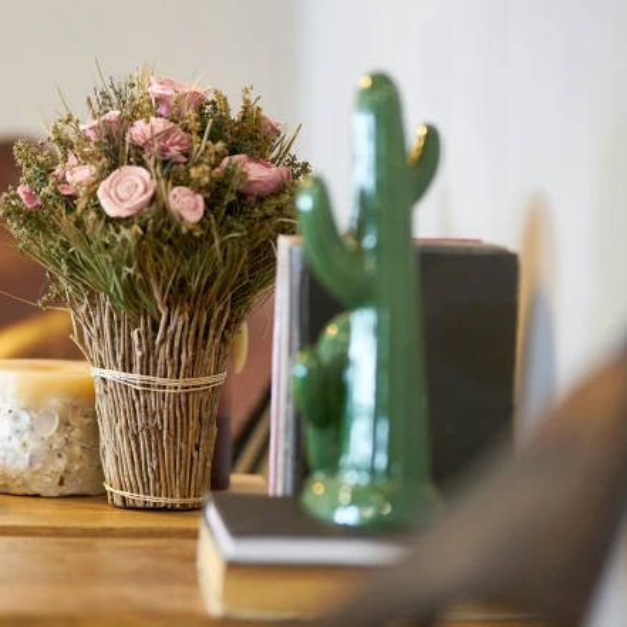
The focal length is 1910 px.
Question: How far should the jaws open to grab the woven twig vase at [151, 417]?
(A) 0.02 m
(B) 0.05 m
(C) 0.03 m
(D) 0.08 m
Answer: D

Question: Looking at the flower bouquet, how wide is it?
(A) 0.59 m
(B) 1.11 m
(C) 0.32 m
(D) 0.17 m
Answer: D

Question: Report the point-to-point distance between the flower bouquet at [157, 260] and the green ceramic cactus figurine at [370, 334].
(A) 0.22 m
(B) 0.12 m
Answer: A

